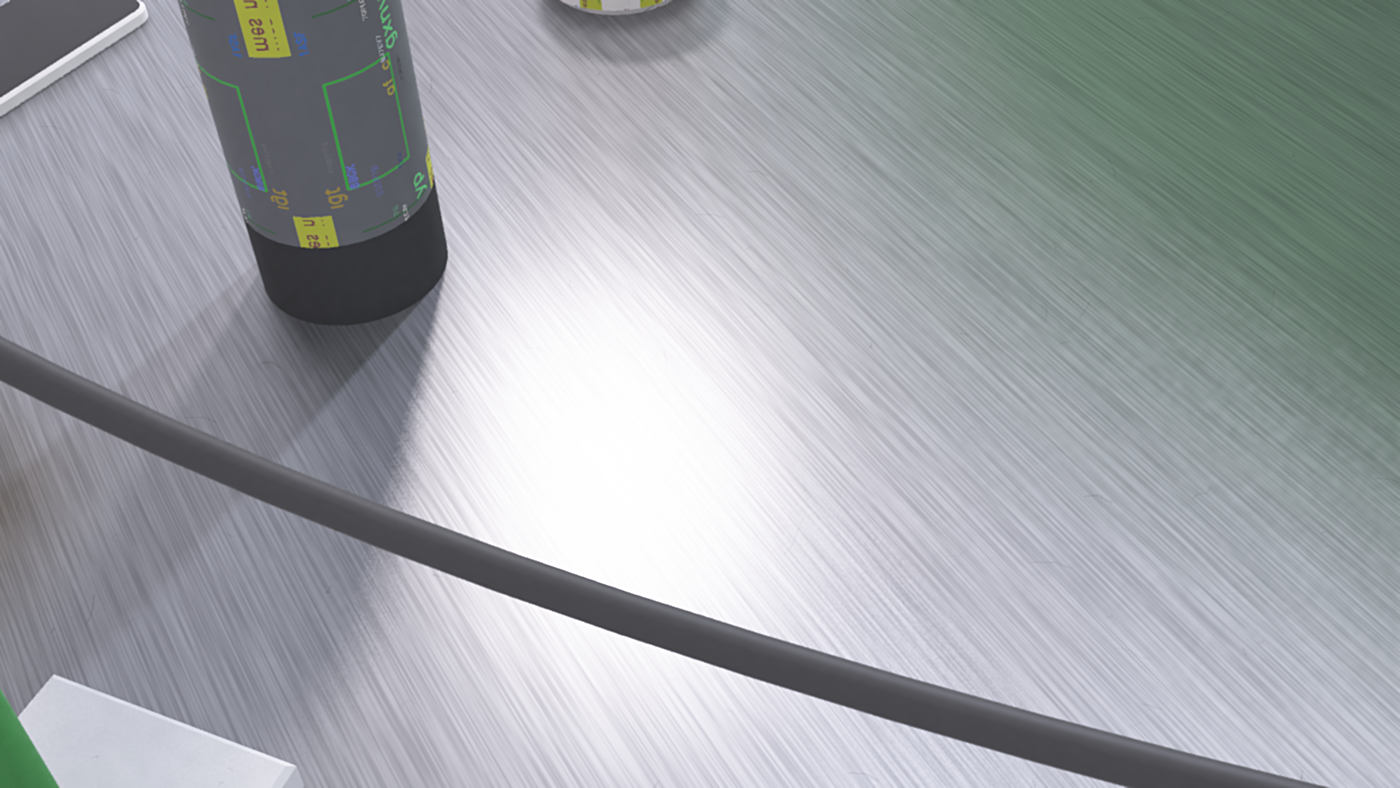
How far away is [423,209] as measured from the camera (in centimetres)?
61.7

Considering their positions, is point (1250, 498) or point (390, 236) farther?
point (390, 236)

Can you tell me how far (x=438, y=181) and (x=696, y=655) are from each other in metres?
0.490

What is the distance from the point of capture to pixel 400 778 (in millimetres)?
481

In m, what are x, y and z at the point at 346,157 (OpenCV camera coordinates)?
(-0.128, -0.086, 0.574)

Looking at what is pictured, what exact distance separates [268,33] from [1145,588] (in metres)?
0.346

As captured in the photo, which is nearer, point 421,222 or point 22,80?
point 421,222

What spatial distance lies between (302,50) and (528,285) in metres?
0.141

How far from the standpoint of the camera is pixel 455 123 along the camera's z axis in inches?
28.42

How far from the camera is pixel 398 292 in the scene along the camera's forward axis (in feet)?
2.052

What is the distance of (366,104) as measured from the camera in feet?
1.855

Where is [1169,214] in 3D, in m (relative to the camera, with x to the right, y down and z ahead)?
(0.195, -0.075, 0.659)

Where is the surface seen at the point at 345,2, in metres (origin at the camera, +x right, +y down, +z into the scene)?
(-0.120, -0.132, 0.537)

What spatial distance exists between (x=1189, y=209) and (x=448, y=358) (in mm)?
311

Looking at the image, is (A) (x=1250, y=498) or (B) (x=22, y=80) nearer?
(A) (x=1250, y=498)

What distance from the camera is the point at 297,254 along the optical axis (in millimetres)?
603

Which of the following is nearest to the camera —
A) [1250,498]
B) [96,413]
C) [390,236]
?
[96,413]

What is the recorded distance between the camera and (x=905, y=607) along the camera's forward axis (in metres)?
0.520

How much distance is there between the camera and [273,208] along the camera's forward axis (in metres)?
0.589

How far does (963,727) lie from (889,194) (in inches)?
18.71

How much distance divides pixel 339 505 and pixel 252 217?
0.381 meters

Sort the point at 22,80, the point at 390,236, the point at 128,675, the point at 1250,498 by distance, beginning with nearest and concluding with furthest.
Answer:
the point at 128,675, the point at 1250,498, the point at 390,236, the point at 22,80

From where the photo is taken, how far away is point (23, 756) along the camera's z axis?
1.320 ft
